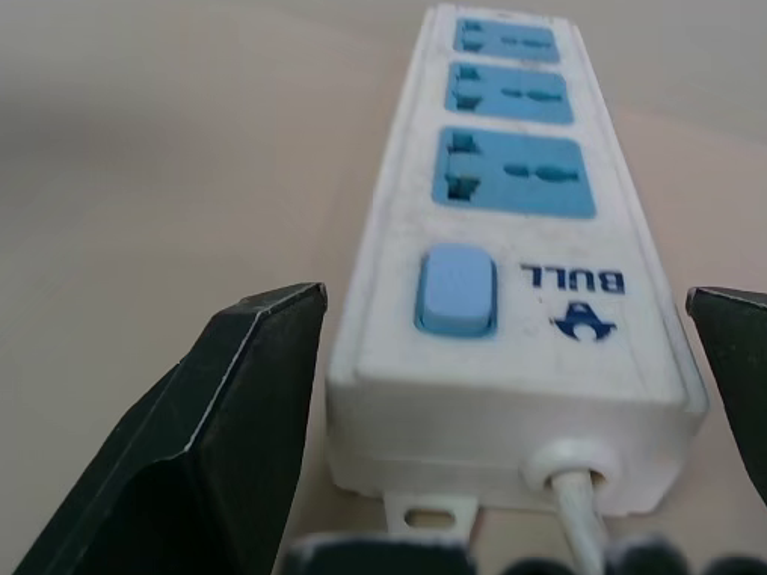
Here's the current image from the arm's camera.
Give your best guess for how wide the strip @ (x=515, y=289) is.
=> Around 58mm.
